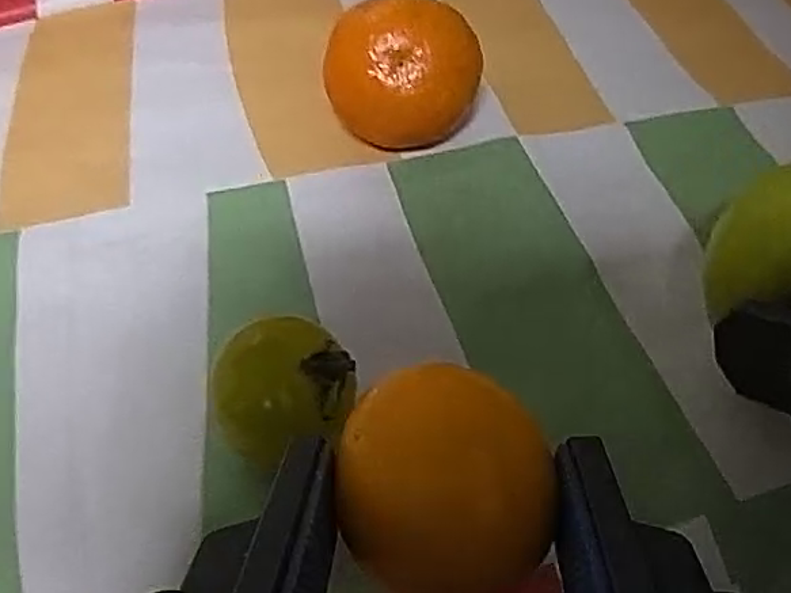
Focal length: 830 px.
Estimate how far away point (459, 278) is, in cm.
19.3
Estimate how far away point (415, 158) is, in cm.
22.1
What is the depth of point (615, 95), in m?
0.243
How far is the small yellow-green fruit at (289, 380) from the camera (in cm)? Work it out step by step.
True span ≈ 2.8 cm
Edge pixels: (215, 424), (343, 349)
Span in the image = sqrt((343 - 215)^2 + (424 - 349)^2) = 148 px
Depth = focal length * true span / span in the image = 830 * 2.8 / 148 = 15.7 cm
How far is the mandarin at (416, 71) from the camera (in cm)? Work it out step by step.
True span ≈ 4.1 cm
Edge pixels: (322, 71), (483, 71)
Span in the image = 483 - 322 = 161 px
Depth = focal length * true span / span in the image = 830 * 4.1 / 161 = 21.1 cm
